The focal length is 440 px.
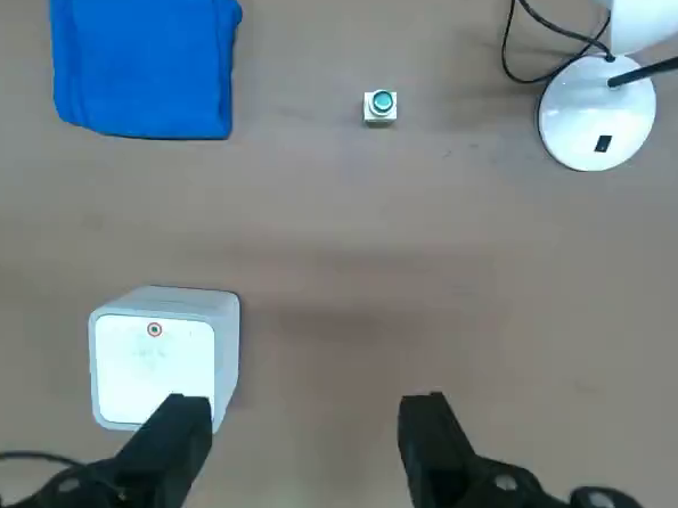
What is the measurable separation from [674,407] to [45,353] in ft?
2.940

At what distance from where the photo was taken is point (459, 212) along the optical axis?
57.5cm

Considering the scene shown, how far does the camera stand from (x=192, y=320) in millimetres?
477

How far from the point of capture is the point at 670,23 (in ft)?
0.867

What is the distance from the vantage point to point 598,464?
640mm

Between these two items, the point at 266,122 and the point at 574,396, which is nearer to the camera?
the point at 266,122

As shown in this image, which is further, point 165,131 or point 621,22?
point 165,131

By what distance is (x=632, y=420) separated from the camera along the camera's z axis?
0.627 meters

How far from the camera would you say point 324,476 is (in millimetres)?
644

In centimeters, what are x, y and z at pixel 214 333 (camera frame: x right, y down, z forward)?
(-13.7, 8.8, 48.4)

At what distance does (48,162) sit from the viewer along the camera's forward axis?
56.2 centimetres

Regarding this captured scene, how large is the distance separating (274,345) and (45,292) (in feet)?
1.051

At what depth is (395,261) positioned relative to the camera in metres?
0.586

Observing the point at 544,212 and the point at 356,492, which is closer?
the point at 544,212

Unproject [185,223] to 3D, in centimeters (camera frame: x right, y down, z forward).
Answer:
(-20.2, -3.9, 57.6)

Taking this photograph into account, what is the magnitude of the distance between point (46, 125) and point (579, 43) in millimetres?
669

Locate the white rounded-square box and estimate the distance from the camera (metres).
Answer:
[163, 354], 0.485 metres

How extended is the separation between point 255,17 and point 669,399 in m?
0.759
